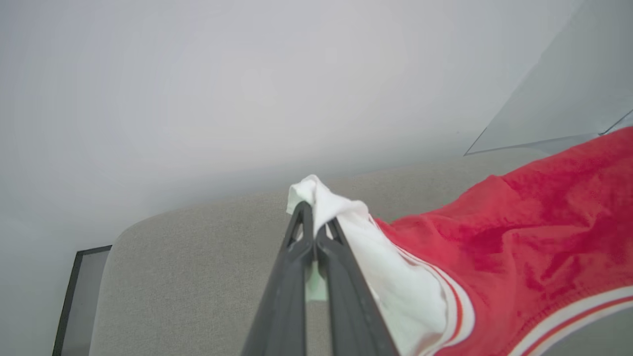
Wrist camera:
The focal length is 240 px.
1. Which is nearest the camera out of the spot at 377,202 and the spot at 217,183?
The spot at 377,202.
2. Which is nearest the camera out of the spot at 453,39 and the spot at 293,20?
The spot at 293,20.
3. Which is nearest the camera out of the spot at 116,23 and the spot at 409,51?
The spot at 116,23.
